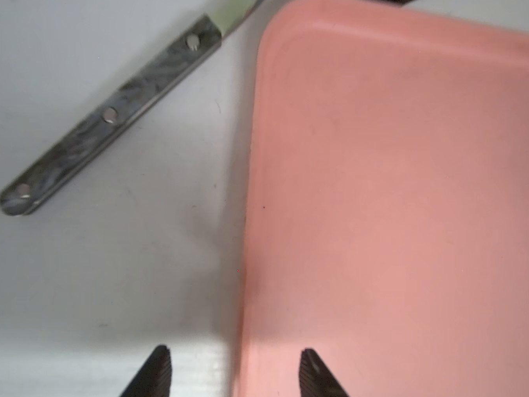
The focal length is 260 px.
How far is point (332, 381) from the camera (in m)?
0.076
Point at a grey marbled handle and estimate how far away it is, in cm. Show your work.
Pixel: (113, 117)
Edge pixels: (4, 212), (215, 26)
Size in pixels = √((215 − 4)² + (212 − 26)²) = 281 px
Real size ≈ 11.6 cm
Depth = focal length × real size / size in pixels = 260 × 11.6 / 281 = 10.7 cm
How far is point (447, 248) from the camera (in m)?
0.141
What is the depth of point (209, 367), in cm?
12.6
